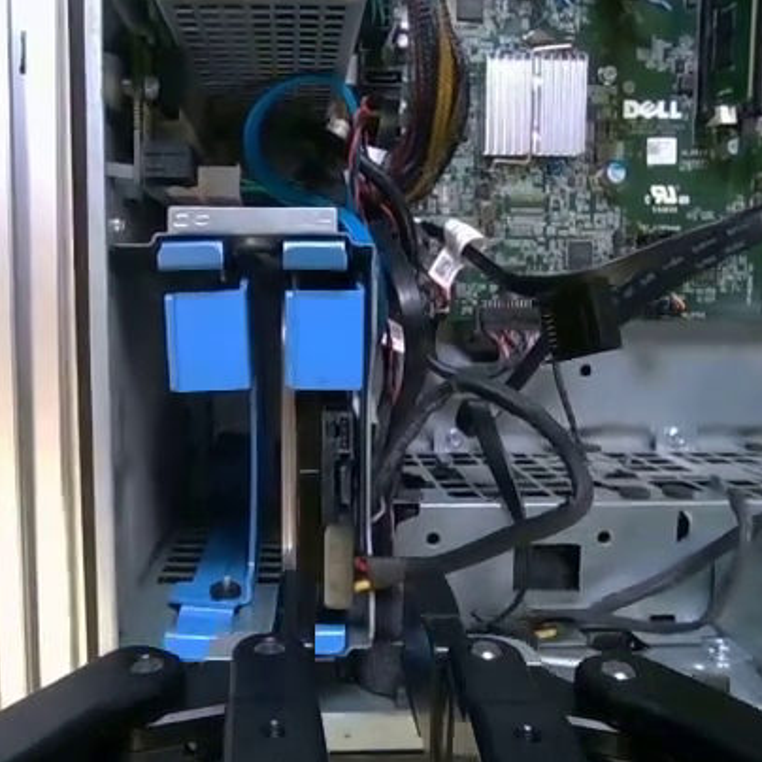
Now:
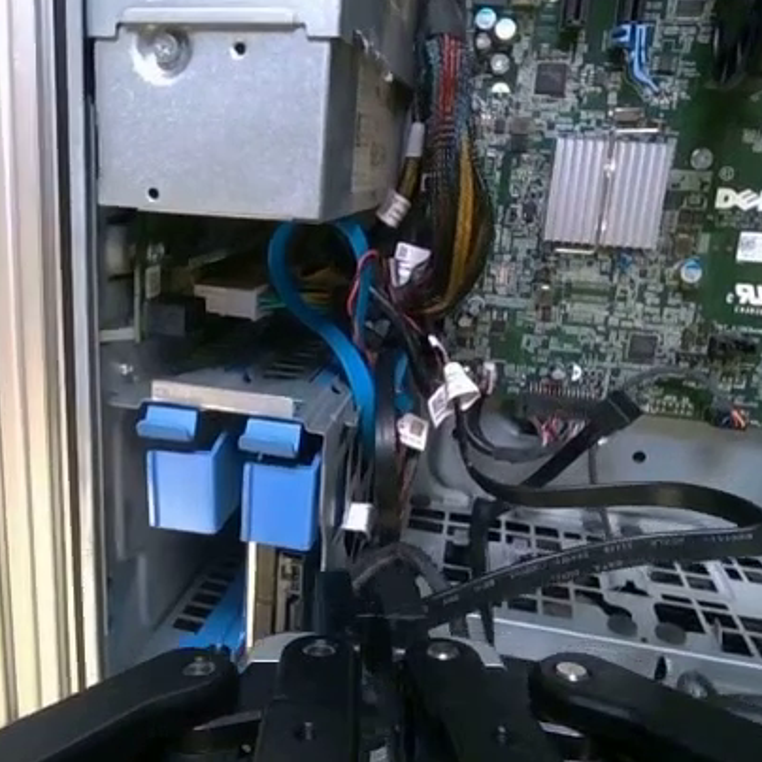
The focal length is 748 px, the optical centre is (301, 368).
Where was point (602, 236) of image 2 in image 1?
[536, 147]
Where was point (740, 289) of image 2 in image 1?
[654, 190]
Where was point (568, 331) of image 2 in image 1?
[511, 244]
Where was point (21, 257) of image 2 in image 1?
out of view
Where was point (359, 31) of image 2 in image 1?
out of view
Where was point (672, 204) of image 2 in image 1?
[589, 116]
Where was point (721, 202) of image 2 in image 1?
[628, 113]
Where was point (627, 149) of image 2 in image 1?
[547, 64]
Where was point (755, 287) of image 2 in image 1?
[666, 187]
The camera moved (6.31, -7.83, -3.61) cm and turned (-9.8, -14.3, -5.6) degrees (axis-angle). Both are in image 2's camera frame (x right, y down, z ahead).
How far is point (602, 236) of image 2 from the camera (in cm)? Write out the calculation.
Same point in image 1: (536, 147)
Lens distortion: small
Without the rotation = (536, 147) rotated by (9.8, 14.3, 5.6) degrees = (825, -2)
Disparity in y = -2 - 236 = -238 px
Pixels from centre = -2 - 368 = -370 px
Depth = (focal length * move down - pixels from centre * move ahead) / disparity = (748 * (-7.83) - (-370) * (-3.61)) / (-238) = (-5856.84 - 1335.7) / (-238) = -7192.54 / (-238) = 30.2 cm
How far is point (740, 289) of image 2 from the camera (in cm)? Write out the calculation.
Same point in image 1: (654, 190)
Lens distortion: small
Without the rotation = (654, 190) rotated by (9.8, 14.3, 5.6) degrees = (981, 56)
Disparity in x = 981 - 740 = 241 px
Pixels from centre = 981 - 301 = 680 px
Depth = (focal length * move right - pixels from centre * move ahead) / disparity = (748 * 6.31 - 680 * (-3.61)) / 241 = (4719.88 - (-2454.8)) / 241 = 7174.68 / 241 = 29.8 cm
